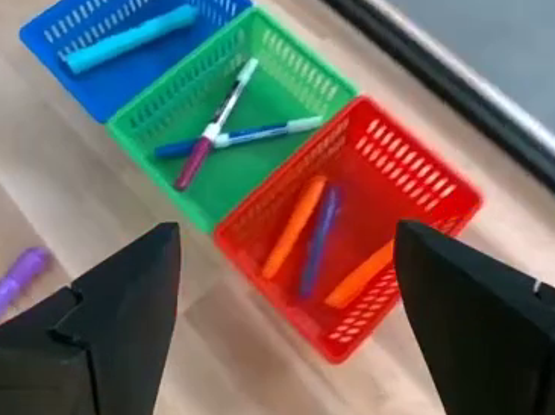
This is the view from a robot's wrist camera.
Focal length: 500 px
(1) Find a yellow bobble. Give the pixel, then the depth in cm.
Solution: no yellow bobble in view
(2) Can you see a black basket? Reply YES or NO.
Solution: NO
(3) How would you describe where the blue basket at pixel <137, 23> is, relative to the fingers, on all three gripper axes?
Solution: 11.0 cm to the left, 1.4 cm up and 36.3 cm forward
